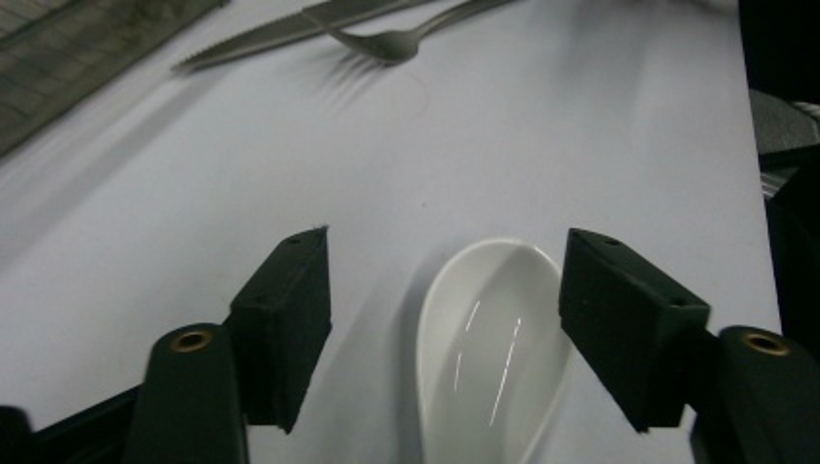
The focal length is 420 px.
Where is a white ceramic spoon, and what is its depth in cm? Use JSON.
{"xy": [494, 347], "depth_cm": 12.8}
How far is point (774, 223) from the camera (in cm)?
26.8
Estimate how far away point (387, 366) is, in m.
0.12
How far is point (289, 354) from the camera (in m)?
0.07
